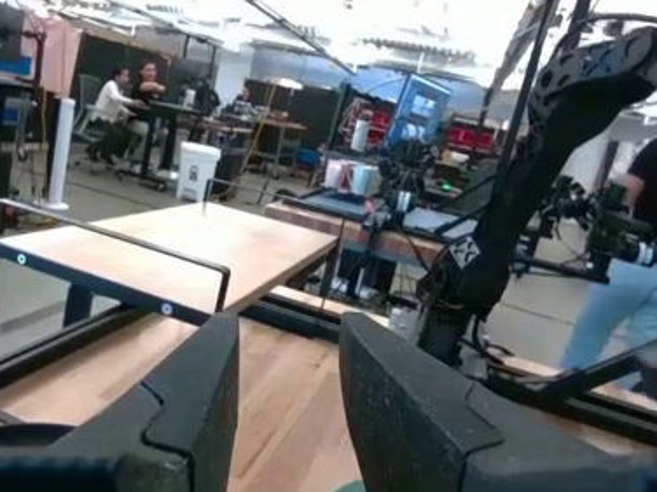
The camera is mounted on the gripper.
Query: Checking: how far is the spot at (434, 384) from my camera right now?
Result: 7.8 cm.
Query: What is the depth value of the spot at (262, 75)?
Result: 504.5 cm.
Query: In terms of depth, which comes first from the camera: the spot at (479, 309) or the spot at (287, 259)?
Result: The spot at (287, 259).
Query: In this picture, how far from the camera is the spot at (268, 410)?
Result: 57.0 cm.
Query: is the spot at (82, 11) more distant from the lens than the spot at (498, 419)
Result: Yes.
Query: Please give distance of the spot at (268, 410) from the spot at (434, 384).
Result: 51.9 cm.
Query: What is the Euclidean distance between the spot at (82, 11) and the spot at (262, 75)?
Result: 171.6 cm.
